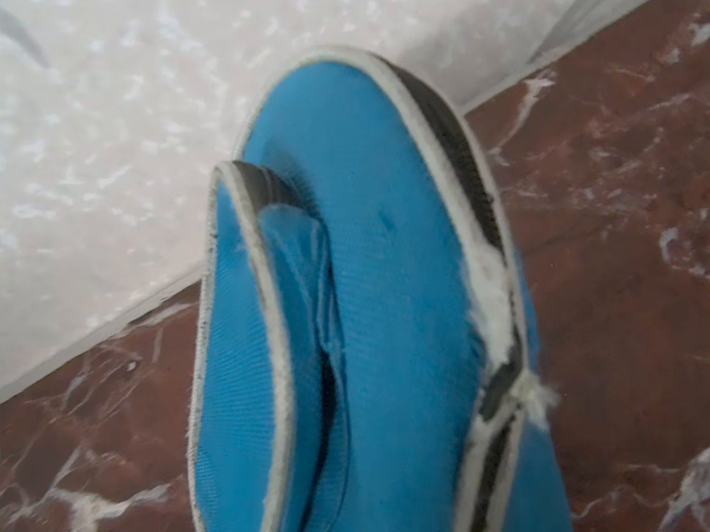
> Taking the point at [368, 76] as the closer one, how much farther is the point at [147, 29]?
15.4 centimeters.
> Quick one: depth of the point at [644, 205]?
24.2 centimeters.
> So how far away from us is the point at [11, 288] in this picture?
35.7 centimeters.
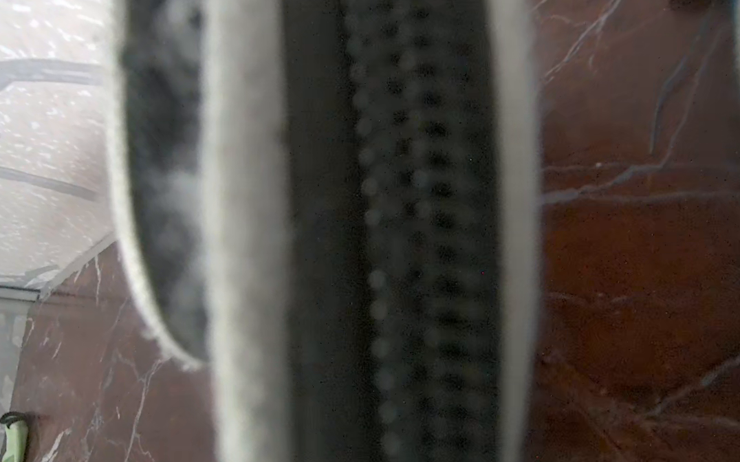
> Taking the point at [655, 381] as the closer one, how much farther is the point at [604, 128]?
2.1 centimeters.
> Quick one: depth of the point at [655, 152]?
14.3 centimeters.
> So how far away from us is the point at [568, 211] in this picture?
15.8 centimeters.
